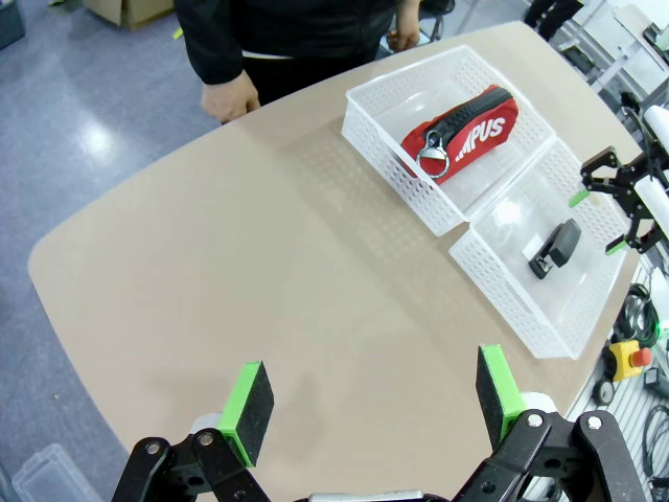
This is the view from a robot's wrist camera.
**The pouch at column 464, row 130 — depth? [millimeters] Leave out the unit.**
441

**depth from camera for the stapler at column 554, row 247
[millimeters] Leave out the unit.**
467

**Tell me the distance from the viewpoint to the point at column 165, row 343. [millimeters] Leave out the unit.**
356

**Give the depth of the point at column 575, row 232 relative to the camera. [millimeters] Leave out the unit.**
493

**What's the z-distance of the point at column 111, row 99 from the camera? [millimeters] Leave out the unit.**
1459

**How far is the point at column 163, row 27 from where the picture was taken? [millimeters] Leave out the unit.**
1690

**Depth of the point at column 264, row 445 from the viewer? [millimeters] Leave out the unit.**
345

